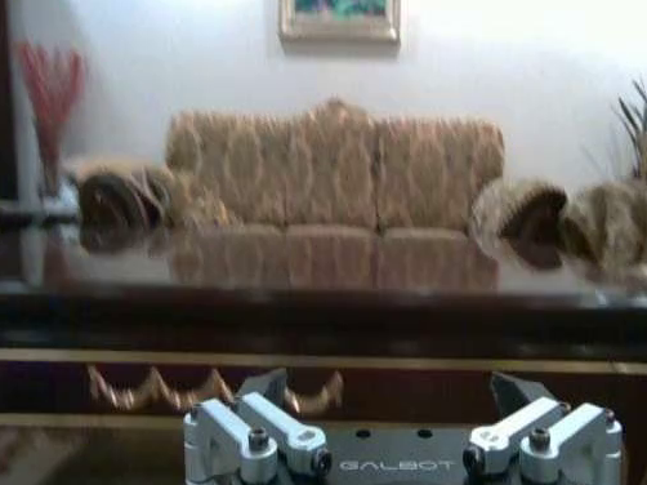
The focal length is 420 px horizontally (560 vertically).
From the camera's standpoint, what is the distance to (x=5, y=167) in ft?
9.82

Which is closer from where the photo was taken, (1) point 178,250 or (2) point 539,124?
(1) point 178,250

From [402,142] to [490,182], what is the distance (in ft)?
1.80

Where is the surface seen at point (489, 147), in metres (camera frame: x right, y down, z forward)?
(0.987, -0.424, 2.409)

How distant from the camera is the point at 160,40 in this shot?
2918 mm

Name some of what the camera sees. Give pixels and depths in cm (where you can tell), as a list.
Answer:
- tabletop (320, 268)
- sofa (333, 174): 251.9 cm

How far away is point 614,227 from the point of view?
1.50 metres

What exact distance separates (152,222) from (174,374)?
140.3 centimetres

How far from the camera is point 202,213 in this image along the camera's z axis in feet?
7.28

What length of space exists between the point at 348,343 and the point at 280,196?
1.86m

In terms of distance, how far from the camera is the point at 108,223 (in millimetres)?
2012

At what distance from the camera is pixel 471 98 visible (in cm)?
273.0

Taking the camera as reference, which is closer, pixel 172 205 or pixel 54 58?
pixel 172 205

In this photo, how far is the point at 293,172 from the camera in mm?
2561

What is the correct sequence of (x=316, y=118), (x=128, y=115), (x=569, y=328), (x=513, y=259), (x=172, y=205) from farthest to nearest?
(x=128, y=115) → (x=316, y=118) → (x=172, y=205) → (x=513, y=259) → (x=569, y=328)

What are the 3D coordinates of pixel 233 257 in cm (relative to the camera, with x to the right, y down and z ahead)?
(-20.2, 2.5, 98.2)

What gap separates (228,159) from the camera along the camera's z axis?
8.506ft

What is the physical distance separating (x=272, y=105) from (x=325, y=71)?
0.40 meters
